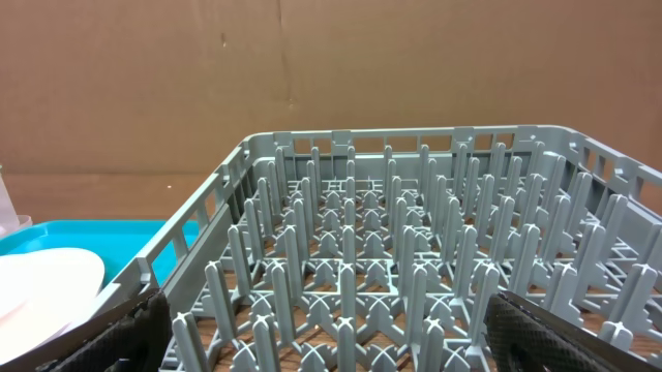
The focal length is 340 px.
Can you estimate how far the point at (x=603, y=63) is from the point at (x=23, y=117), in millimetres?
roughly 1050 millimetres

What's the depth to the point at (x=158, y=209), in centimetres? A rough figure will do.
That's 55 centimetres.

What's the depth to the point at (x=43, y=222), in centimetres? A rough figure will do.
Around 48 centimetres.

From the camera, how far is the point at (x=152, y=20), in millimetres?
About 558 millimetres from the camera.

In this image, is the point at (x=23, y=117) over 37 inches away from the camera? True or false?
false

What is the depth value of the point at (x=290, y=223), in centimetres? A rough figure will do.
The point at (x=290, y=223) sits about 45 centimetres away.

